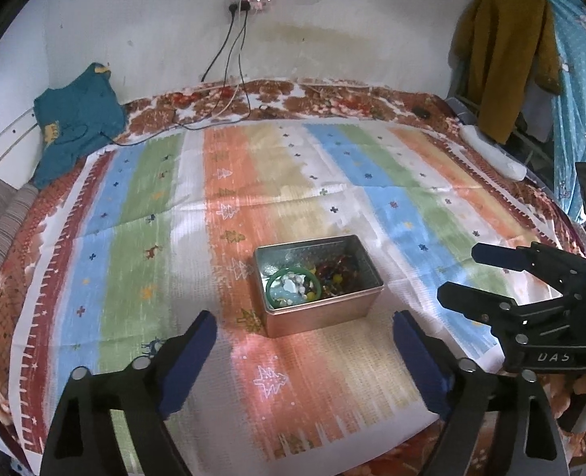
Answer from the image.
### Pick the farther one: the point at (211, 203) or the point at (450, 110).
The farther one is the point at (450, 110).

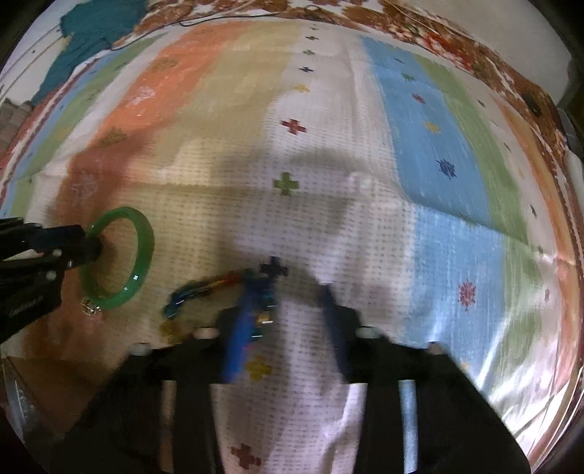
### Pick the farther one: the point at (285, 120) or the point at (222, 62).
The farther one is the point at (222, 62).

